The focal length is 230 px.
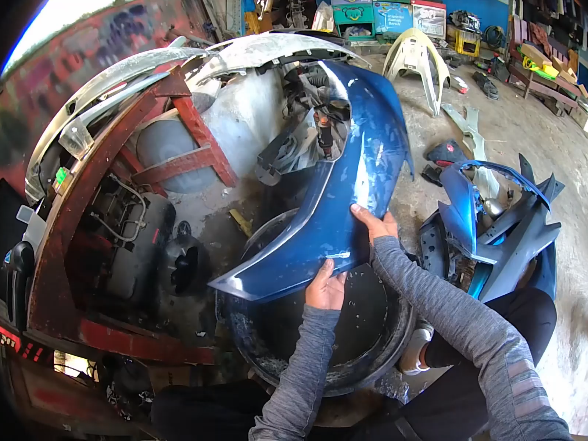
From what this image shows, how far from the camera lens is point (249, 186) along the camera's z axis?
3.430 ft

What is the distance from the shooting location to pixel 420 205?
799mm

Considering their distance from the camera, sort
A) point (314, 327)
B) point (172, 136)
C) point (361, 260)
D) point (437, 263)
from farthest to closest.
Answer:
1. point (172, 136)
2. point (437, 263)
3. point (361, 260)
4. point (314, 327)

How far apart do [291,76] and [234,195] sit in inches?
36.55

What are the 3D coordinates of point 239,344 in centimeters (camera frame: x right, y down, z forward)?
(-13.8, 30.0, 48.0)

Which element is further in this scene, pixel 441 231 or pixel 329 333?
pixel 441 231

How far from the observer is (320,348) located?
344mm

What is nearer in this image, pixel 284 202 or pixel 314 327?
pixel 314 327

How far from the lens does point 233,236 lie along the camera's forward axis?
97.4 cm

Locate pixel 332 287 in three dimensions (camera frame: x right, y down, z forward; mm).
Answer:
(73, 130, 420)

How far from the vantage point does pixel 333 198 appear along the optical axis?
404 millimetres

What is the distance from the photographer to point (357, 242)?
42.0 centimetres

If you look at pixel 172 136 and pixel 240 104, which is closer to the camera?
pixel 240 104

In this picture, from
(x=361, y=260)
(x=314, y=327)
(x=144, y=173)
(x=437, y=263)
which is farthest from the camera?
(x=144, y=173)

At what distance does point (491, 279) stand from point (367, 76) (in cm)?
65.9

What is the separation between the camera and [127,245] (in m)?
0.686

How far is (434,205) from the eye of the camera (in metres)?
0.786

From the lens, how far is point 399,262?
0.327 metres

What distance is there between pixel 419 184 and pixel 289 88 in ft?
3.405

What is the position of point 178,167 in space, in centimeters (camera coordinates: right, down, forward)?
(-51.2, -23.4, 88.4)

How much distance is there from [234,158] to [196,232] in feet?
1.262

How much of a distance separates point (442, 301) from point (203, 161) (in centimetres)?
92.5

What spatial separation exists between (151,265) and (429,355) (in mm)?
966
